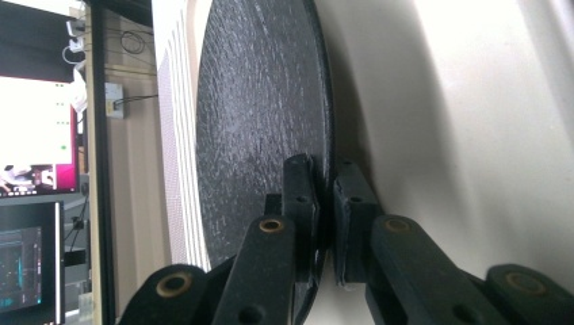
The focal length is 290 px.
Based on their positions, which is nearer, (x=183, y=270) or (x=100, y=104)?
(x=183, y=270)

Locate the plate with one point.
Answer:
(264, 127)

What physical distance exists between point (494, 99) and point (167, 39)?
1.531 ft

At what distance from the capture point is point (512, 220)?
0.082 meters

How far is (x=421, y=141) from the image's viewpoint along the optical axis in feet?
0.343

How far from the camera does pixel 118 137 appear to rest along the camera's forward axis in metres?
1.395

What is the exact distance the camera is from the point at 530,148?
0.078 m

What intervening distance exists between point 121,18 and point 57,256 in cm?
127.6

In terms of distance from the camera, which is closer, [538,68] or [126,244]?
[538,68]

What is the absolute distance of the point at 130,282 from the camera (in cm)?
127.9

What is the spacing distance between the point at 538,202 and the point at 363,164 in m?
0.061

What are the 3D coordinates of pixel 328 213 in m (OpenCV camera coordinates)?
(0.012, 0.015, 0.089)

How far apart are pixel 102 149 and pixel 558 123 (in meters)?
1.279

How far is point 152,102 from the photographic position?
1522 mm

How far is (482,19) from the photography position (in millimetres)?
87

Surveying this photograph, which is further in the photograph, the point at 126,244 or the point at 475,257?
the point at 126,244

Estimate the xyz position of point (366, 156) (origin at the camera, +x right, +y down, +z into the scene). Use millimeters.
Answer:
(34, -2, 126)

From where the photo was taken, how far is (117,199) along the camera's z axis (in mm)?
1333
